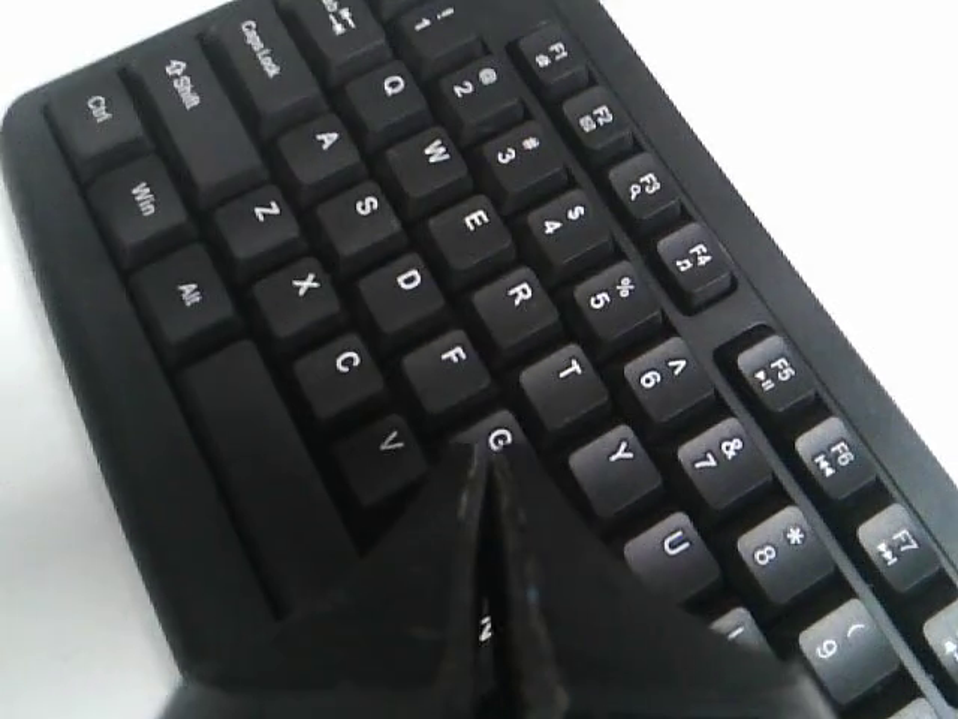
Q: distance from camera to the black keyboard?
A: 15.4 centimeters
